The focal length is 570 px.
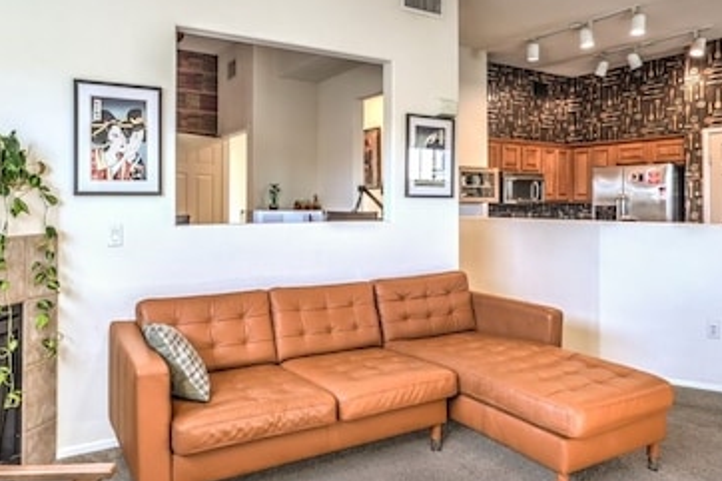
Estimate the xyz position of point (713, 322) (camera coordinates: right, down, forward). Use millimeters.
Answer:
(2434, 539, 4284)

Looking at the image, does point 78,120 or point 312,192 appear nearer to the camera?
point 78,120

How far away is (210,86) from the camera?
6.38 metres

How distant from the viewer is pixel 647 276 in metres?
4.47

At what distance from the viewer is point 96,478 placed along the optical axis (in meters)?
1.64

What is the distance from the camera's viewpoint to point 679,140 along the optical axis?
6.57 metres

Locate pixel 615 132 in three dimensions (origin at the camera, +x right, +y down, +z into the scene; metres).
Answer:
(3.13, -1.37, 7.25)

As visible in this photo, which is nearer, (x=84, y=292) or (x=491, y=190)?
(x=84, y=292)

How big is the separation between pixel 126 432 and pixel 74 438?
0.73 meters

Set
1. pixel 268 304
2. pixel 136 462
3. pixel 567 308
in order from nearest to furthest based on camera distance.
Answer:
pixel 136 462
pixel 268 304
pixel 567 308

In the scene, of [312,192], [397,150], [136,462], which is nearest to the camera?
[136,462]

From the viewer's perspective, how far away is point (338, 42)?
362 centimetres

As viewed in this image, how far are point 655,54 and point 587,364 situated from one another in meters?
4.96

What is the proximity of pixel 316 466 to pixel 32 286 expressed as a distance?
1609 millimetres

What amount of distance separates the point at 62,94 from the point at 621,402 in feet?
9.78

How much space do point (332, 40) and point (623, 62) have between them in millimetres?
4843

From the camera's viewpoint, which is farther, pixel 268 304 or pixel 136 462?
pixel 268 304

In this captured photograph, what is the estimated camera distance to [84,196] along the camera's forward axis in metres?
2.81

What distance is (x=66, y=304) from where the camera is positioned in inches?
111

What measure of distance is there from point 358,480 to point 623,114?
6.06 meters

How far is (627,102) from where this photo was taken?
7.11m

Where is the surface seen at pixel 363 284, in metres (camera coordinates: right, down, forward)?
(0.01, 0.25, 3.58)

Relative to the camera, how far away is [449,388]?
9.78ft
